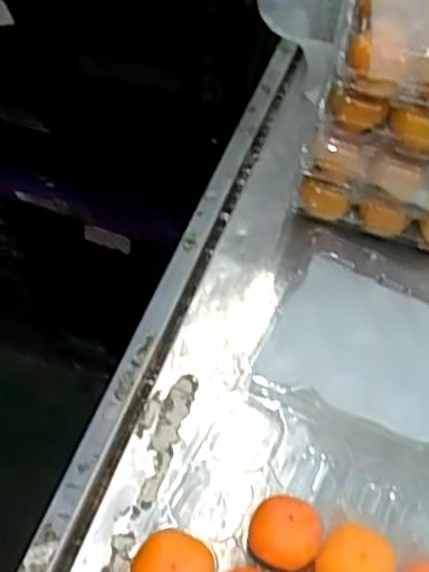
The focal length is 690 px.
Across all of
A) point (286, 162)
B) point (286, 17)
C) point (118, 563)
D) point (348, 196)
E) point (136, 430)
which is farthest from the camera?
point (286, 17)

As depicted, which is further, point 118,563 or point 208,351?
point 208,351

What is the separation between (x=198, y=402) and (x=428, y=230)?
0.258 metres

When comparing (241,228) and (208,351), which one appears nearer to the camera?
(208,351)

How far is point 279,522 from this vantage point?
42.7 centimetres

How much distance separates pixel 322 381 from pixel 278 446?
6.5 cm

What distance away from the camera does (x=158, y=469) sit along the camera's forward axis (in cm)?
49.4

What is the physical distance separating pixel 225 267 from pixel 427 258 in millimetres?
187

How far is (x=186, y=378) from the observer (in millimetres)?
539

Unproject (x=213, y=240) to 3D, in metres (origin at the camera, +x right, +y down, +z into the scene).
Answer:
(0.000, -0.039, 0.630)

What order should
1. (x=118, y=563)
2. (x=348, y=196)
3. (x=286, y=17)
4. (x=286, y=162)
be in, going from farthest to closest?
1. (x=286, y=17)
2. (x=286, y=162)
3. (x=348, y=196)
4. (x=118, y=563)

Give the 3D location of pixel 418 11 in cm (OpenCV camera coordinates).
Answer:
(15.7, -20.8, 54.6)

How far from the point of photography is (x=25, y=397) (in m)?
1.487

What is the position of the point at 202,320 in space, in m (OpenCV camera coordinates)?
(-0.009, 0.029, 0.574)

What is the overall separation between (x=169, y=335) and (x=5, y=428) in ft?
3.400

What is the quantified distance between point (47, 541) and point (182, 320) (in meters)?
0.210

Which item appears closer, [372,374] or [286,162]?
[372,374]

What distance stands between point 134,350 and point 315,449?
0.156 meters

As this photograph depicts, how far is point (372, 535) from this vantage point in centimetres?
43.1

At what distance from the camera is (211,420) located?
0.519m

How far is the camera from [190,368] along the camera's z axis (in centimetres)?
54.5

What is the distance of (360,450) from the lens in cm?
49.3

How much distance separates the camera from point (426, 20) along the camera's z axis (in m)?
0.548
